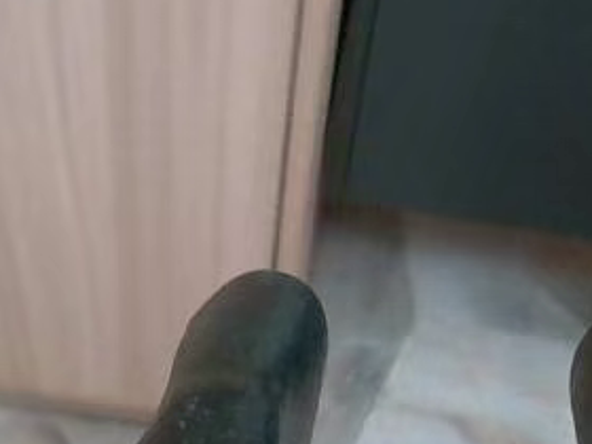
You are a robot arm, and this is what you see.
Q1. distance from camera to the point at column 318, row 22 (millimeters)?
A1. Estimated at 499 mm.

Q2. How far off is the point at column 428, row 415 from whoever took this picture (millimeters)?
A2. Estimated at 881 mm.

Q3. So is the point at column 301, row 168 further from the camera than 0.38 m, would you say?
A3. yes

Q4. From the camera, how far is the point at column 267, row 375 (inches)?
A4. Estimated at 3.1 in.

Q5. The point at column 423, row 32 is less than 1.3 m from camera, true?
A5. yes

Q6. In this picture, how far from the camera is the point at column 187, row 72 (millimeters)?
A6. About 530 mm from the camera.

